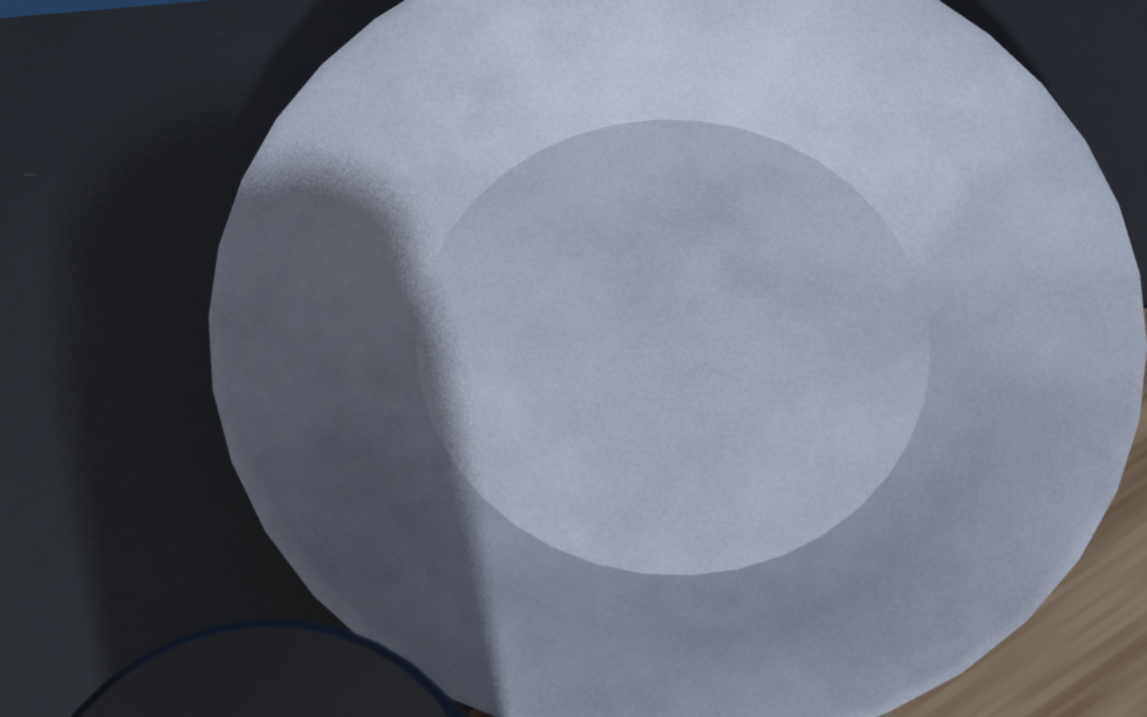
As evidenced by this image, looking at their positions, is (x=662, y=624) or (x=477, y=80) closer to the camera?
(x=662, y=624)

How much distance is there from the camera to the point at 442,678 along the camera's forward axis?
0.398 metres

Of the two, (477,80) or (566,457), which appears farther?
(477,80)

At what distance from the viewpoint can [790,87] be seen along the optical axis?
47.8 centimetres

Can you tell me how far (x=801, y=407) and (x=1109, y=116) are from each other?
0.114 meters

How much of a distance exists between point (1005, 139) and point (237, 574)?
0.202m

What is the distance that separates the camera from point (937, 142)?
1.529 feet

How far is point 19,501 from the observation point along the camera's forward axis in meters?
0.443

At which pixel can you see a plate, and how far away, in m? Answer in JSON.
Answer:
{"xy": [677, 349], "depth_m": 0.451}

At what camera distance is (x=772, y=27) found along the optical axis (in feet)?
1.572

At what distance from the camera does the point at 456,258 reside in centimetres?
46.3

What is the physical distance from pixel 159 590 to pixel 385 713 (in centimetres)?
15.3

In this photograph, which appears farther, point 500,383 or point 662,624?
point 500,383

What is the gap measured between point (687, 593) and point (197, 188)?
6.22 inches

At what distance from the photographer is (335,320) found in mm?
448

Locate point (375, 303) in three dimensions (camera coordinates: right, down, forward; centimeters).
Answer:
(-4.6, -1.3, 45.3)

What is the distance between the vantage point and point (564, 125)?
47.8 centimetres

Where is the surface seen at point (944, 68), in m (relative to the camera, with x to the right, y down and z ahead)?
(0.088, -0.069, 0.468)
